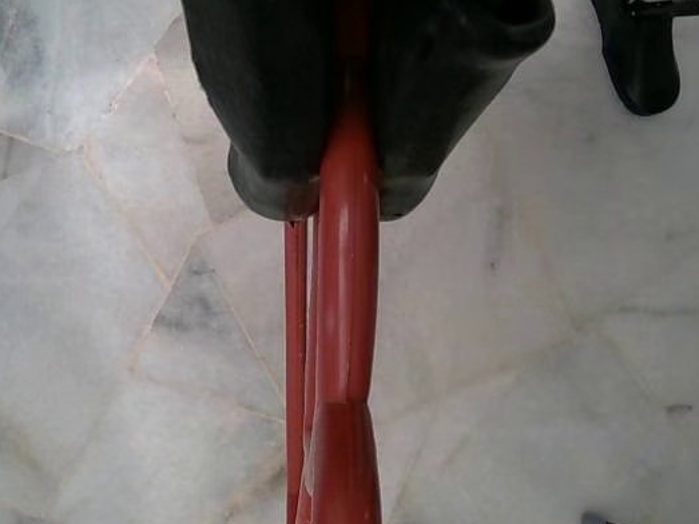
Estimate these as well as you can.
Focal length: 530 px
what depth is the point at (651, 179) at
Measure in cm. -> That's 64.3 cm.
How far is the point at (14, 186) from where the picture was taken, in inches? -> 24.7 in from the camera.
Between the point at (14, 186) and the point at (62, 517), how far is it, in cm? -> Somewhere around 42.5 cm.
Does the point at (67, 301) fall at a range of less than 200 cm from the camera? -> Yes
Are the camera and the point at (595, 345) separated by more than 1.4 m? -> No
